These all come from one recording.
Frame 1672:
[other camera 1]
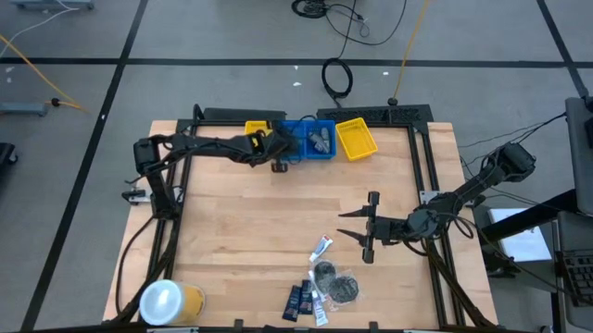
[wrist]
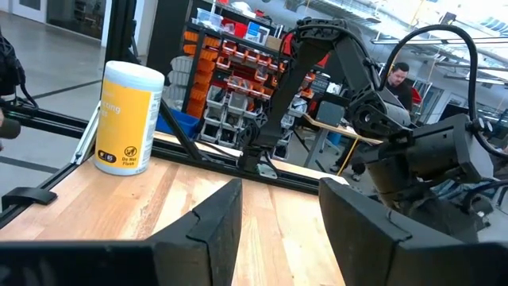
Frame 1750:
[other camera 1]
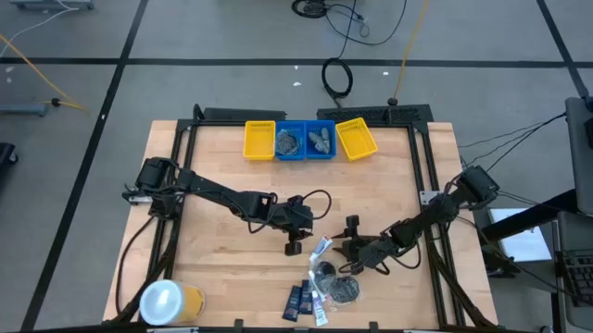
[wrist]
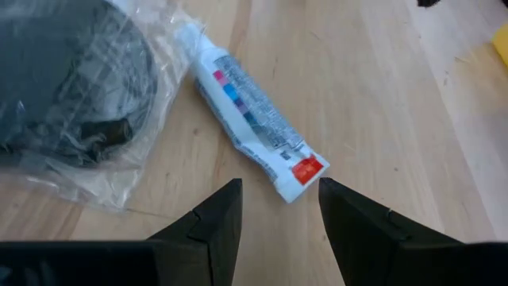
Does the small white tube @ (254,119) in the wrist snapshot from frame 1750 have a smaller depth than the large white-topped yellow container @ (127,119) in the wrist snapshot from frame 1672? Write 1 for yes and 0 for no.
1
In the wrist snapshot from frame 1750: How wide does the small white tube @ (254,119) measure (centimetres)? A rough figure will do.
approx. 3 centimeters
